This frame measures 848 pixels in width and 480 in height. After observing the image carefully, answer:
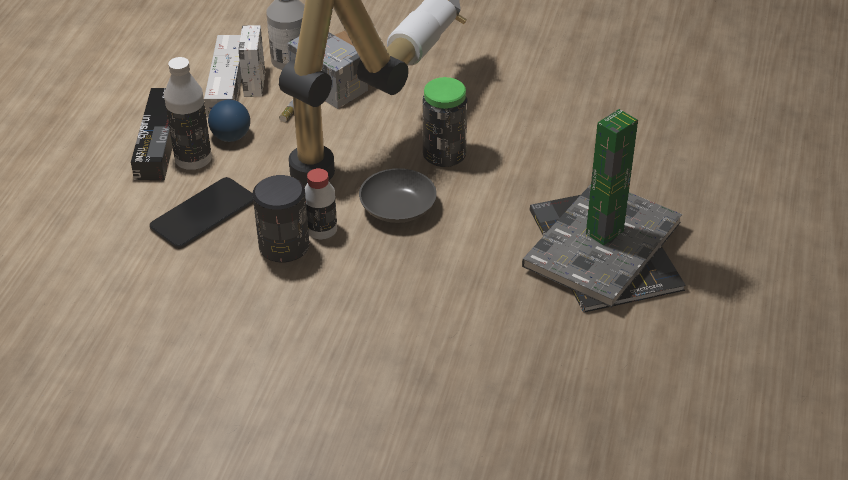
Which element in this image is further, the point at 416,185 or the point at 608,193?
the point at 416,185

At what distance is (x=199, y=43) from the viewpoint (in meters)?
2.371

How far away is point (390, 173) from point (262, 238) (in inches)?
9.62

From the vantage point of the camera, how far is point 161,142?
2.110 meters

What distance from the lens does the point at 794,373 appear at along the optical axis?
180.7 centimetres

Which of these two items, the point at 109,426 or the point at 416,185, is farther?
the point at 416,185

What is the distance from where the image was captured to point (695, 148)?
7.068 ft

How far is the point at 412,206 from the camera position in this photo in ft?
6.723

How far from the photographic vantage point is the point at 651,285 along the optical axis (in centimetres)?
191.4

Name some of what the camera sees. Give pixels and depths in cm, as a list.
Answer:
- ball (229, 120): 212.4 cm
- can (281, 218): 190.4 cm

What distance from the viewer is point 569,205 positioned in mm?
2039

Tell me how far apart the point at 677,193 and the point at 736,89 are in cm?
29.6

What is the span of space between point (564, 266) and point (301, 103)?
1.487 ft

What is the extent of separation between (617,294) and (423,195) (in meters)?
0.351

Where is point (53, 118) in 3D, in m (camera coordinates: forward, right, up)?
(2.217, -0.604, 0.198)

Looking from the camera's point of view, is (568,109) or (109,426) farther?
(568,109)

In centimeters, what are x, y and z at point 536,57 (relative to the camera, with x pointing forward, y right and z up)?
(233.7, 19.3, 31.4)

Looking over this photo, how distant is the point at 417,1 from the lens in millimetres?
2466
